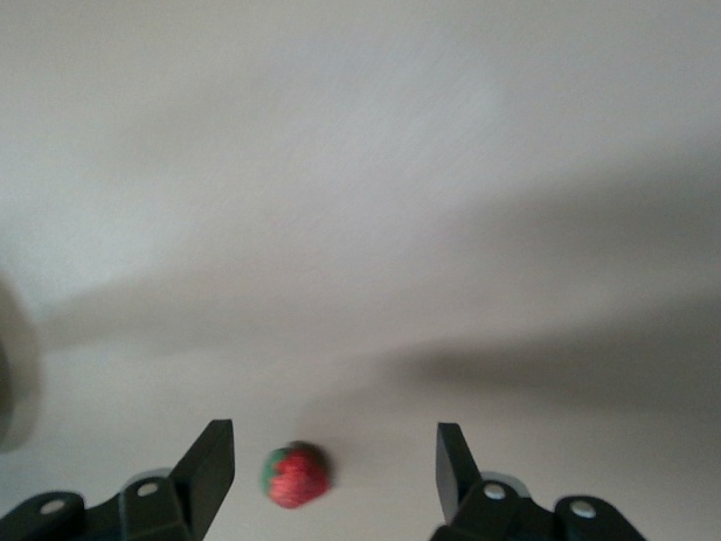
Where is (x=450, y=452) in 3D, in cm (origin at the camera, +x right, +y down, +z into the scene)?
(2.6, 5.3, 12.9)

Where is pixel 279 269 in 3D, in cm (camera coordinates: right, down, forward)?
(-4.4, -0.1, 24.7)

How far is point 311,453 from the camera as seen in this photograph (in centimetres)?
26.4

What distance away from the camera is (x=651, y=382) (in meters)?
0.19

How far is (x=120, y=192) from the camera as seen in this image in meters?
0.27

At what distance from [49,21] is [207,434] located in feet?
0.87

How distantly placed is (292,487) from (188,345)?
10.6cm

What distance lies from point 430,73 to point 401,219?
0.217 feet

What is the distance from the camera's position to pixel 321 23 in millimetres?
210

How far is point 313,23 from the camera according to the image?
212 millimetres

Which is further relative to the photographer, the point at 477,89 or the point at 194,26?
the point at 194,26

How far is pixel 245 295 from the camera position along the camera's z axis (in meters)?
0.26

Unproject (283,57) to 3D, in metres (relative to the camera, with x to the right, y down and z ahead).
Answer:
(-0.037, -0.103, 0.220)

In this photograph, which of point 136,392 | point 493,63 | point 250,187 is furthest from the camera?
point 136,392

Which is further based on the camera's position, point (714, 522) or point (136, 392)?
point (136, 392)

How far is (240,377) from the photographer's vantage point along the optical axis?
0.27m

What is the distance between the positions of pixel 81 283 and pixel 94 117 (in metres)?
0.11

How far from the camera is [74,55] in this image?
263 millimetres

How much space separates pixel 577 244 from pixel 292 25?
166 millimetres

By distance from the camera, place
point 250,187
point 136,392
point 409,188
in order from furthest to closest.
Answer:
point 136,392 > point 250,187 > point 409,188

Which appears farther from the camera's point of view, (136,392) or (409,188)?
(136,392)

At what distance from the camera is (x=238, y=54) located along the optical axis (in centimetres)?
22.8

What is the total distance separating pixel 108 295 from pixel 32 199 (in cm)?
8.2
